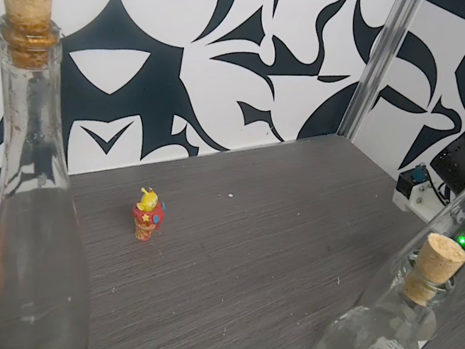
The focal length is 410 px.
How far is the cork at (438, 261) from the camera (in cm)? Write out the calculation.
True span ~ 3.9 cm
Edges: (415, 301), (452, 239)
Apparent span = sqrt((452 - 415)**2 + (301 - 239)**2) = 72 px
Distance = focal length * true span / apparent span = 410 * 3.9 / 72 = 22.2 cm
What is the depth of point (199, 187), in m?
0.678
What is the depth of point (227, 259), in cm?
57.1
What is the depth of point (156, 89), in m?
0.644
